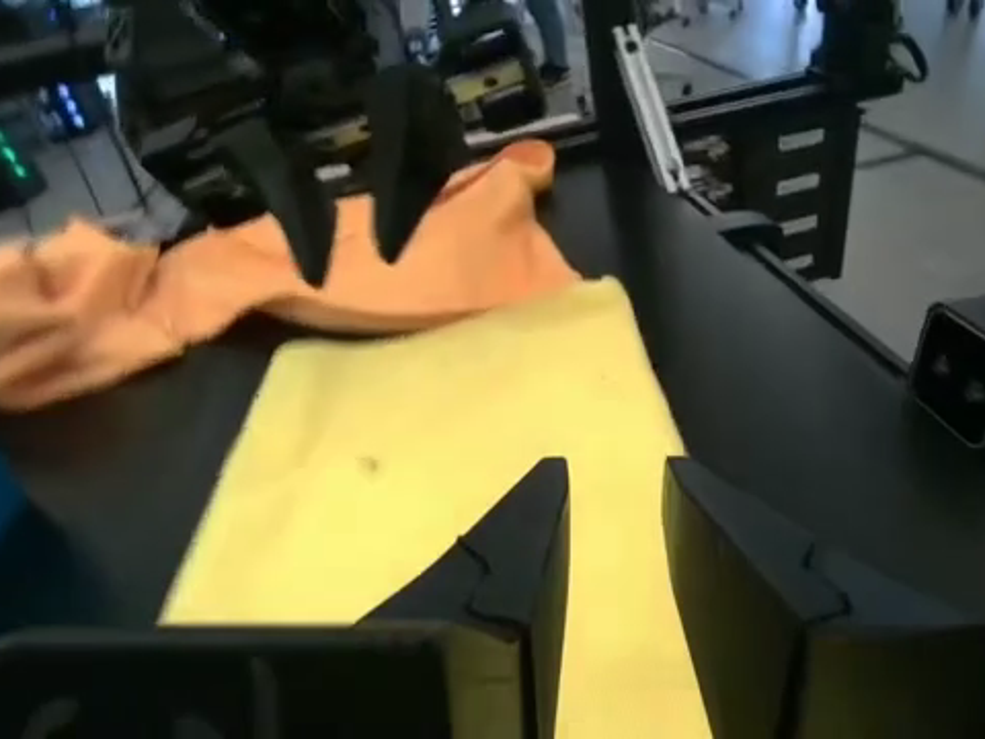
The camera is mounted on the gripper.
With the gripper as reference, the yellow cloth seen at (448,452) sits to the left.
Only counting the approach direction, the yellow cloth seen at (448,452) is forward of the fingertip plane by 179 millimetres.
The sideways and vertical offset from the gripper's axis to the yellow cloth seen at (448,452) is 61 millimetres to the left and 82 millimetres down.
